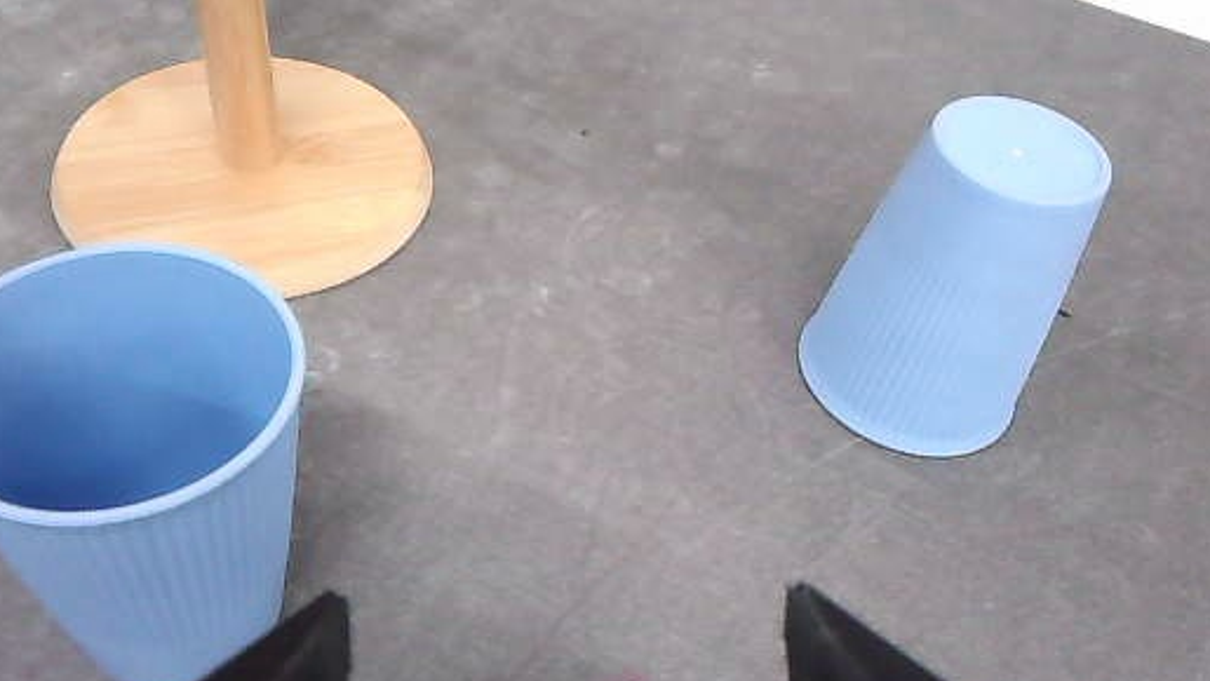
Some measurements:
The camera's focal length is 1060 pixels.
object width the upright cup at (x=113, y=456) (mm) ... 82
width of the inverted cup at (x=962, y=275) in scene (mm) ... 68
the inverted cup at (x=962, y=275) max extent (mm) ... 127
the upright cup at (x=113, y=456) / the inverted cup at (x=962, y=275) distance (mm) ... 261
